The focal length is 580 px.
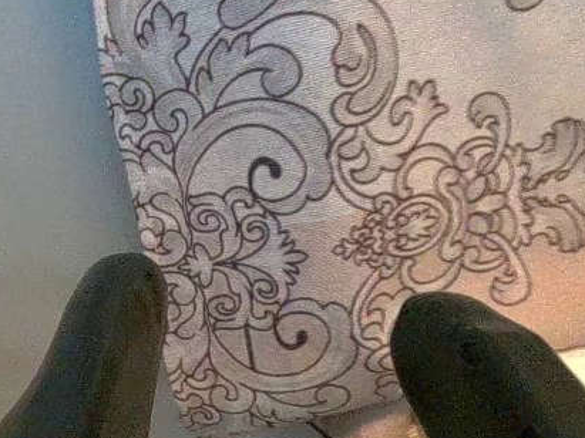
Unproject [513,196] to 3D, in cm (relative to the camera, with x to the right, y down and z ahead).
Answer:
(10.8, -1.0, 30.1)

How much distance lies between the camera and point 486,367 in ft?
0.251

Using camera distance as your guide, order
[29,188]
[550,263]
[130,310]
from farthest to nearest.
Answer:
1. [29,188]
2. [550,263]
3. [130,310]

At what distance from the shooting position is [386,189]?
27.0 cm

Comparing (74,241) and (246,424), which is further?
(74,241)

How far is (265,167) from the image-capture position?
271mm

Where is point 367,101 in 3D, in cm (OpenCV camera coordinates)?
(3.2, -5.0, 25.9)

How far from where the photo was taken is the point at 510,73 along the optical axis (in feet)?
0.960

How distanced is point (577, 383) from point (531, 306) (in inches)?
9.88

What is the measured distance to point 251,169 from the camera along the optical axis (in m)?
0.273

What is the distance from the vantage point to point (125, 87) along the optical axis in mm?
277

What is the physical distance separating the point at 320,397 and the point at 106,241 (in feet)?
0.849

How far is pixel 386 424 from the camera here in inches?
12.67

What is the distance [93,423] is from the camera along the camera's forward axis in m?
0.060

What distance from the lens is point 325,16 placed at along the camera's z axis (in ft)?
0.822

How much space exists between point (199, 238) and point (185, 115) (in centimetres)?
6.0

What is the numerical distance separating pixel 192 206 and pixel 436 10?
0.466ft

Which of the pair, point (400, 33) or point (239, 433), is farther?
point (239, 433)

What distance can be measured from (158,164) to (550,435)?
245 mm

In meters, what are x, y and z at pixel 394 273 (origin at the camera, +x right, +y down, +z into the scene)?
(0.048, 0.027, 0.282)

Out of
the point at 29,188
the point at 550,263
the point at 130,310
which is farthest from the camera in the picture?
the point at 29,188

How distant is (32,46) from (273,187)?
0.769 feet

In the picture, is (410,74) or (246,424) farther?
(246,424)
